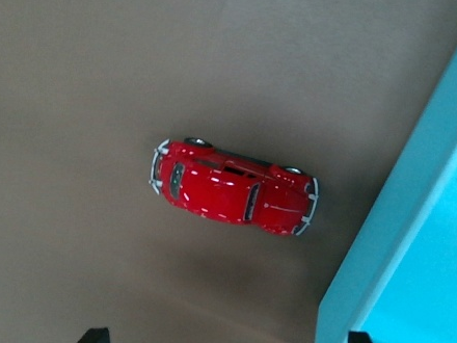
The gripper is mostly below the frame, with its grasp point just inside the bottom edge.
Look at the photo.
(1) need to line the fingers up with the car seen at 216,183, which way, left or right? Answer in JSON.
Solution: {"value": "left"}
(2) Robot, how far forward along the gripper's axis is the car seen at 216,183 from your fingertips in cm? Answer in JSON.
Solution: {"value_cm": 10.0}
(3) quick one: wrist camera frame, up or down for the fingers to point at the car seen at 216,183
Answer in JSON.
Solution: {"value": "up"}
